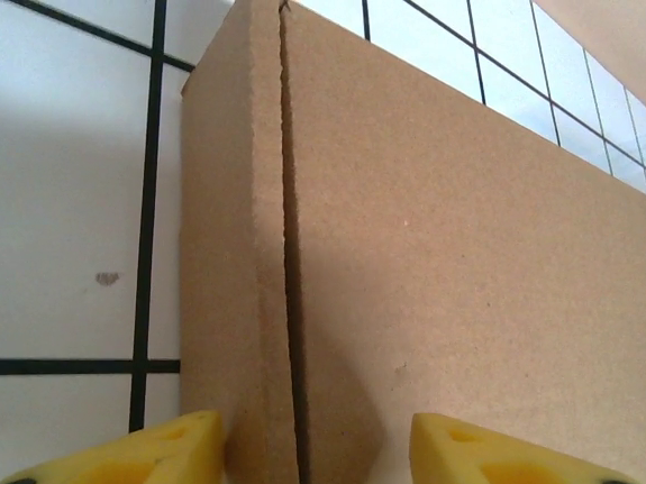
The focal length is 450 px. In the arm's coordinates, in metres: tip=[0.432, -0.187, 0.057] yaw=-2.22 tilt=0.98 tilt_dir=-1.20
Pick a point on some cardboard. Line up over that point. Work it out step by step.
Cardboard: at (478, 277)
Where the gripper would land: (316, 433)
Gap right in the image ≈ 0.069 m
Gap up in the image ≈ 0.048 m
Image right, in the arm's axes = (cos(yaw), sin(yaw)) = (cos(-2.22), sin(-2.22)) = (-0.605, -0.797)
Image up, in the arm's axes = (-sin(yaw), cos(yaw)) = (0.797, -0.605)
Move = gap right × image right + gap up × image up = 0.069 × (-0.605, -0.797) + 0.048 × (0.797, -0.605) = (-0.003, -0.084) m
Goal = tip + move = (0.432, -0.187) + (-0.003, -0.084) = (0.429, -0.271) m
Distance to move = √((-0.003)² + (-0.084)²) = 0.084 m
Lined up before the move (within 0.02 m)? 0.084 ≥ 0.02, so no
